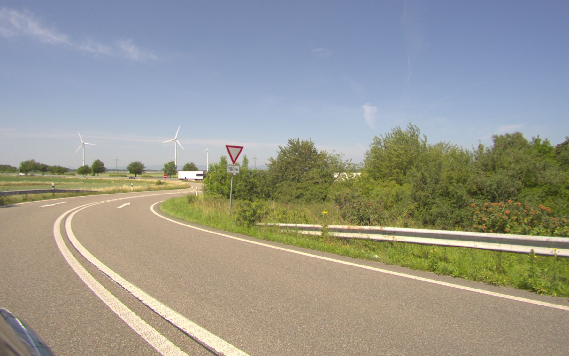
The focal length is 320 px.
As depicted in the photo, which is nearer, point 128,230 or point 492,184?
point 128,230

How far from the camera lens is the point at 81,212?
665 inches

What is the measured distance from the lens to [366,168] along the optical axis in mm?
37011

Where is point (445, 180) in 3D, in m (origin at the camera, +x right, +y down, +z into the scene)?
(8.57, 0.12, 17.12)

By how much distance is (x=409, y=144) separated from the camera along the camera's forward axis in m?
36.1

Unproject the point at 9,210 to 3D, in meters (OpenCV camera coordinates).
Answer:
(-14.43, 1.66, 16.52)

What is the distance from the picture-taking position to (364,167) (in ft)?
123

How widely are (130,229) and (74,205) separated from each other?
45.6 ft

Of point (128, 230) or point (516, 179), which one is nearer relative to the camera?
point (128, 230)

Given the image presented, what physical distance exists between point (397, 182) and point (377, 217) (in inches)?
993

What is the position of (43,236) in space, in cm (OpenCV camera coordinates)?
(-691, 162, 904)

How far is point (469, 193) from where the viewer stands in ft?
51.5

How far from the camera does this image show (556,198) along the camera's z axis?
14.4 meters

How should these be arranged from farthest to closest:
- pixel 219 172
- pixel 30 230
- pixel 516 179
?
pixel 219 172 > pixel 516 179 > pixel 30 230

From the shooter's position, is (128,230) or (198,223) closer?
(128,230)

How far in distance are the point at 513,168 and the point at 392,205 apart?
889 cm

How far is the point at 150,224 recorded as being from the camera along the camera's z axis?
40.7 feet

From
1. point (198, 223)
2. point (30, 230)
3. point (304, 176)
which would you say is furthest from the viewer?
point (304, 176)

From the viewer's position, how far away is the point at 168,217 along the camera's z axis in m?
15.6

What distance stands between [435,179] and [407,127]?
807 inches

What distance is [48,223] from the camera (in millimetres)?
11948

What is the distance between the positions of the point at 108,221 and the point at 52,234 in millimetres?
3850

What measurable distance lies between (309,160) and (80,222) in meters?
31.5
